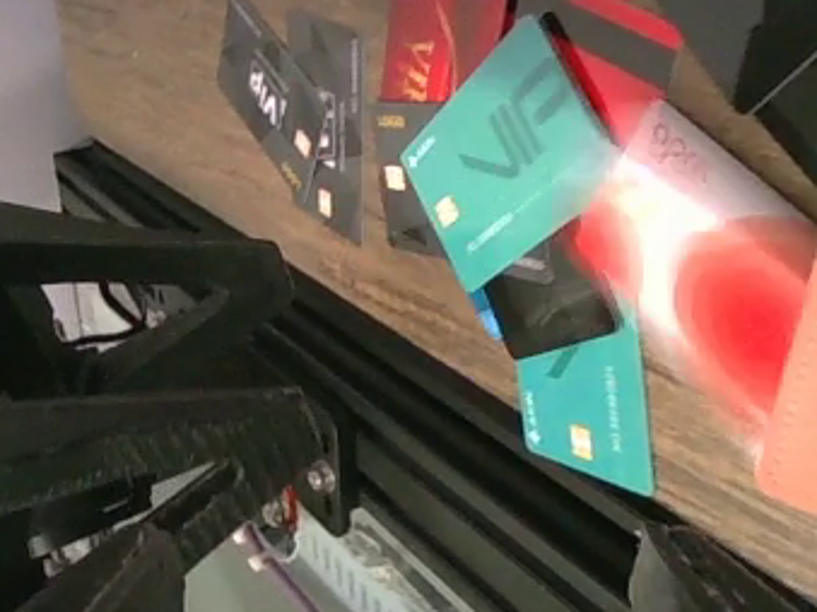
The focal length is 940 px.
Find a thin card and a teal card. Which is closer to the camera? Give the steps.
Thin card: at (266, 85), depth ≈ 40.3 cm
Teal card: at (519, 155), depth ≈ 27.9 cm
Compare the depths: 27.9 < 40.3
Closer: teal card
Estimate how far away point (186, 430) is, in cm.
15.8
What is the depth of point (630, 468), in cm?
27.9
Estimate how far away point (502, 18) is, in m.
0.274
